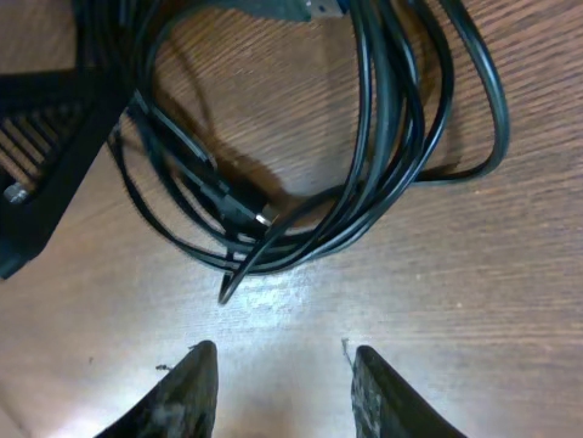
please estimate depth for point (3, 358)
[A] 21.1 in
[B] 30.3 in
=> [A]
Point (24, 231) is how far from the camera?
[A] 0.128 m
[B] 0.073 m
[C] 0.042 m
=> [A]
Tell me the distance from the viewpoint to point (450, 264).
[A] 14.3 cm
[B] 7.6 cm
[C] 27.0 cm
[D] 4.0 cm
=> [A]
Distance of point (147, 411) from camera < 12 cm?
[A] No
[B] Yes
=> [B]
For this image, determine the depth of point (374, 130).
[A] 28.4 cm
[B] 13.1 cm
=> [B]
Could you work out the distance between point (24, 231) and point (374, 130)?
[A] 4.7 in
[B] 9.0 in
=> [A]
